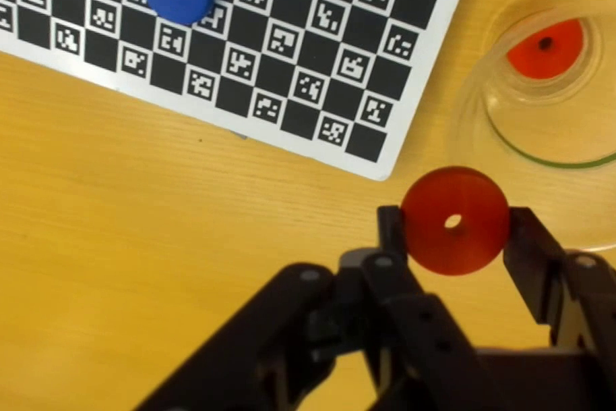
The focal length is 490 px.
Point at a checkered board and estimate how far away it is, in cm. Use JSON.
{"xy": [299, 67], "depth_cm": 27.1}
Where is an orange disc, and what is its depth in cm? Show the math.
Location: (544, 55)
Edges: (539, 31), (560, 74)
Apparent span = sqrt((560 - 539)^2 + (74 - 31)^2) = 48 px
Physical span ≈ 2.6 cm
Depth = focal length * physical span / apparent span = 490 * 2.6 / 48 = 26.5 cm
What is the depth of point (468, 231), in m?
0.162
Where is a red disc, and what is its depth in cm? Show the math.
Location: (455, 202)
Edges: (449, 167), (464, 274)
Apparent span = sqrt((464 - 449)^2 + (274 - 167)^2) = 108 px
Physical span ≈ 3.6 cm
Depth = focal length * physical span / apparent span = 490 * 3.6 / 108 = 16.3 cm
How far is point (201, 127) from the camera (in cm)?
32.2
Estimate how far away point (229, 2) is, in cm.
26.0
